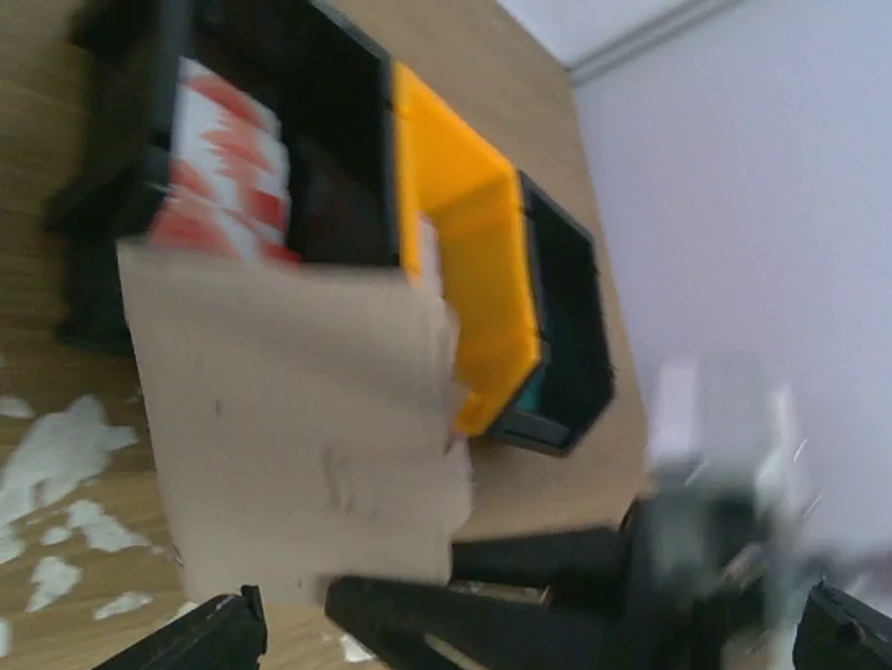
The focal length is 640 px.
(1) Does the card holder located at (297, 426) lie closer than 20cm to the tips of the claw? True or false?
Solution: True
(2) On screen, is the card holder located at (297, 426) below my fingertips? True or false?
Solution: False
